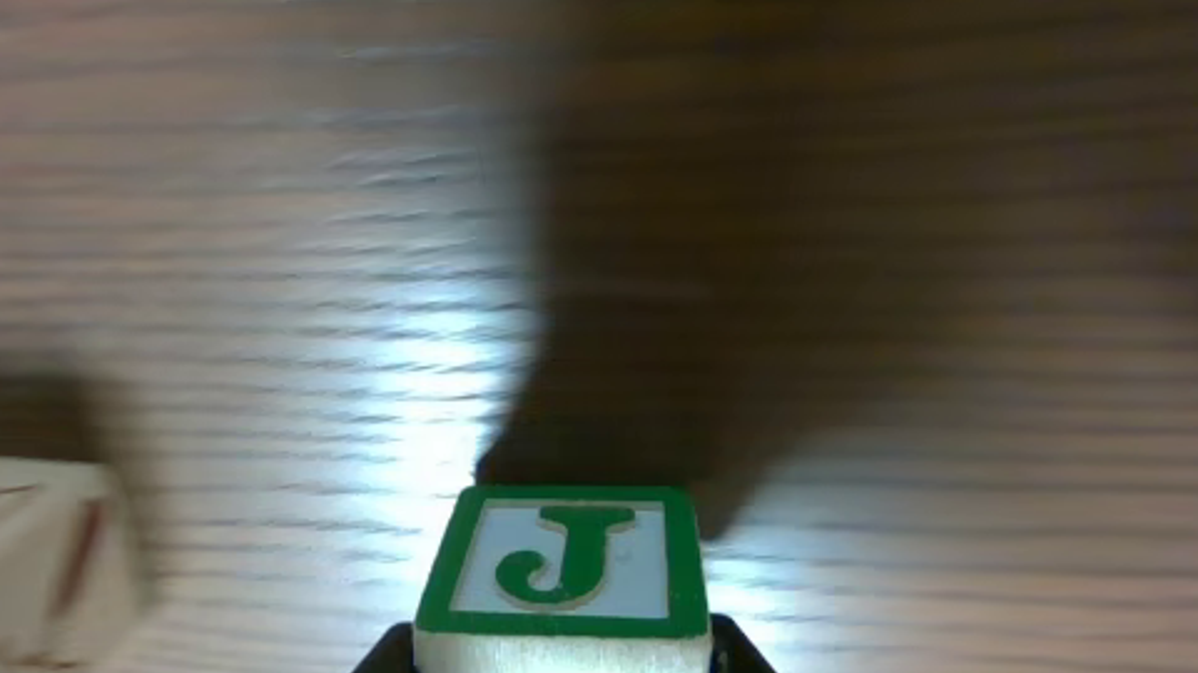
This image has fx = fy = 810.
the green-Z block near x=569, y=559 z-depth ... 0.091 m
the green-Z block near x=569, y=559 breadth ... 0.030 m
